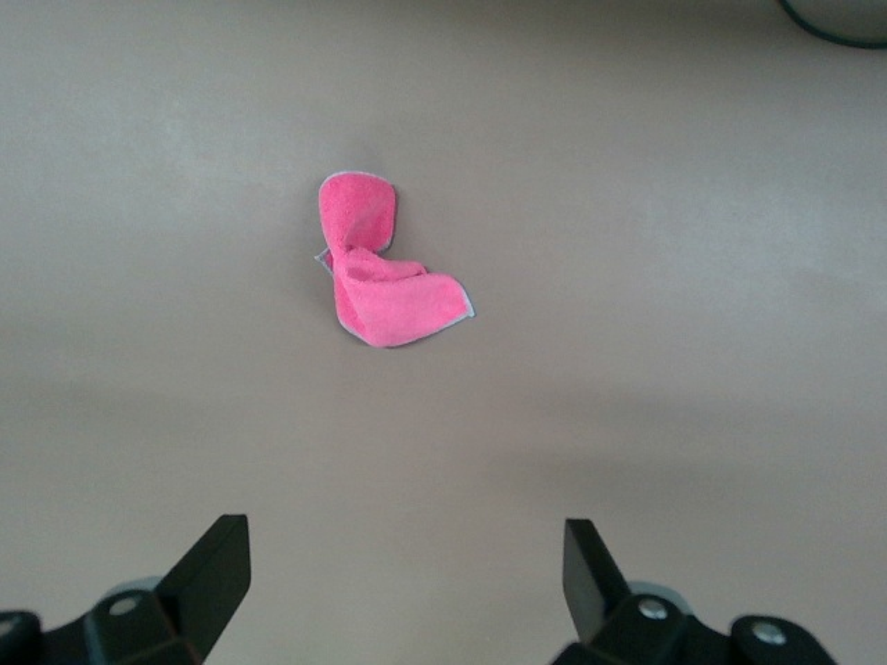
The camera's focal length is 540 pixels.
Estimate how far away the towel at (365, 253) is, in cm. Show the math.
Physical span ≈ 17.2 cm
Edges: (320, 188), (423, 336)
Apparent span = sqrt((423 - 320)^2 + (336 - 188)^2) = 180 px
Depth = focal length * physical span / apparent span = 540 * 17.2 / 180 = 51.6 cm
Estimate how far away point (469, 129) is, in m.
0.533
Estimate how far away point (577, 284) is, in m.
0.558
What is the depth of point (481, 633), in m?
0.614
